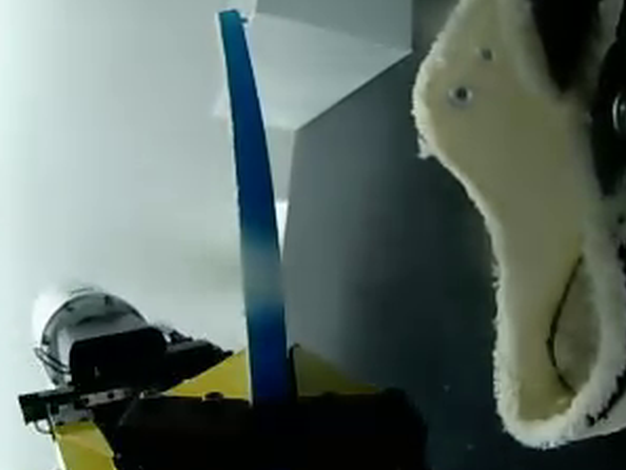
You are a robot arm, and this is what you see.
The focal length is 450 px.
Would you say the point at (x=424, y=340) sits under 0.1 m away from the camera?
No.
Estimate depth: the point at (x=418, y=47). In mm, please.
I'd say 348 mm.
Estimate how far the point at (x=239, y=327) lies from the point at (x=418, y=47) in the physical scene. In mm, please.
1344 mm or so.
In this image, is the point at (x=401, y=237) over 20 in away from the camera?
No.
